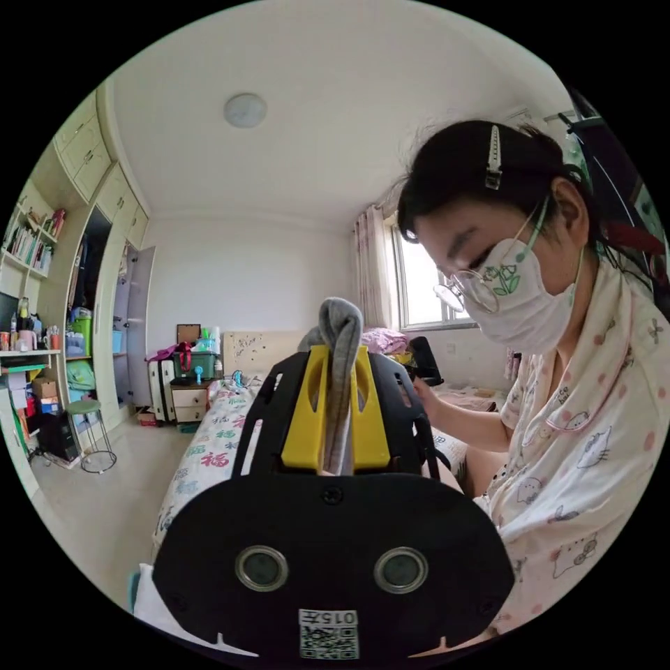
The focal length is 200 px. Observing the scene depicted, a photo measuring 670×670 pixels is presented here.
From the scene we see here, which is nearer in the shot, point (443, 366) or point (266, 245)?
point (443, 366)

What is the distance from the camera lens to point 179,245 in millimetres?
2525

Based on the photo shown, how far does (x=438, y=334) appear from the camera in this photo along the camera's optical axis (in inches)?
92.66

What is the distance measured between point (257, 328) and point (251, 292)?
0.638 meters

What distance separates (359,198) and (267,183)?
154.4 cm

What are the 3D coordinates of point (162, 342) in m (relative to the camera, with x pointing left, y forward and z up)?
(2.819, 2.408, 0.003)

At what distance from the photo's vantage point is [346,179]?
94.39 inches

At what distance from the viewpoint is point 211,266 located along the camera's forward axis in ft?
9.217

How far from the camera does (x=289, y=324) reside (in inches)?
133.85

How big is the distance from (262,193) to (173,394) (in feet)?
11.007

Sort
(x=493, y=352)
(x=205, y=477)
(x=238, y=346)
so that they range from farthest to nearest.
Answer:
(x=238, y=346) → (x=493, y=352) → (x=205, y=477)

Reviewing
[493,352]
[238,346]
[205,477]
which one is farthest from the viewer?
[238,346]

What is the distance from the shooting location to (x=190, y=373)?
233.3cm

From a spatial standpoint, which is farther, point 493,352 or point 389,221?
point 389,221

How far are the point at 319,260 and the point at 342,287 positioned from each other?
2.252 feet

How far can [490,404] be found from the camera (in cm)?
104.6

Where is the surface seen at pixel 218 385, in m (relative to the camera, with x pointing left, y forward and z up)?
(1.566, 2.268, -0.565)

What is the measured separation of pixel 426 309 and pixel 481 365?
1.231 metres

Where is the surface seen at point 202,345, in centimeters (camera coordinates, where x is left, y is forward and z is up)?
(199.8, 249.8, -4.9)

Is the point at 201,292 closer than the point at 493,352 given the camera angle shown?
No

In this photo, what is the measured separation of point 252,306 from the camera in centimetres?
313.1

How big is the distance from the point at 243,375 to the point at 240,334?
28.44 inches

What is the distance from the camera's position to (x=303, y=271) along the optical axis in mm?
3502
